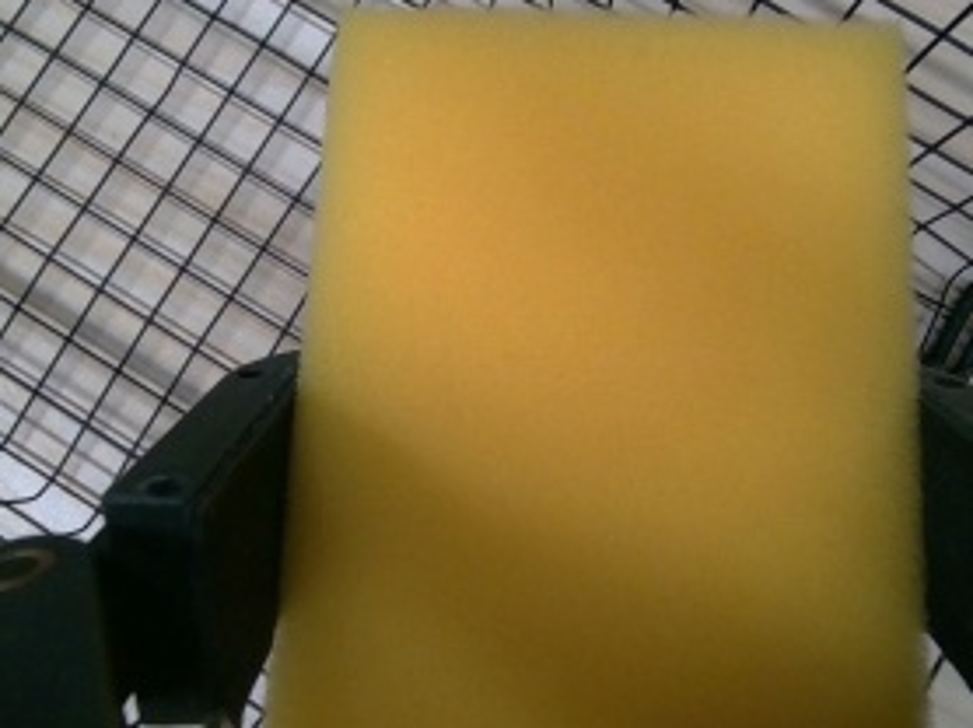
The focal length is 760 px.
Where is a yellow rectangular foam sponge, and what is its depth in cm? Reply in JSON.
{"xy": [600, 537], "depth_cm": 7.1}
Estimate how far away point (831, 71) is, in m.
0.08
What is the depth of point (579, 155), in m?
0.08
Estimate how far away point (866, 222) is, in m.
0.07
